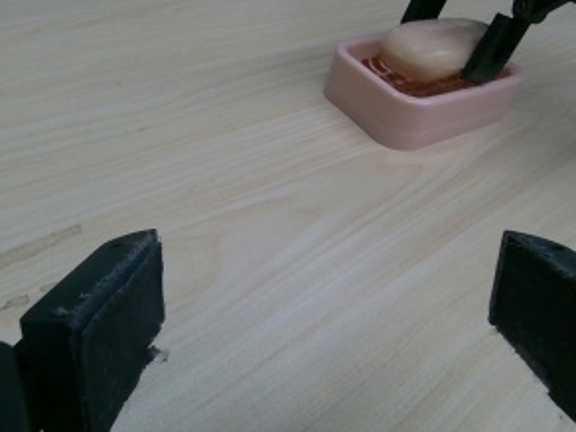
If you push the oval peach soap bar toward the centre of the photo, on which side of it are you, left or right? Right.
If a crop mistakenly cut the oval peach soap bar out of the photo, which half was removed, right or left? Right.
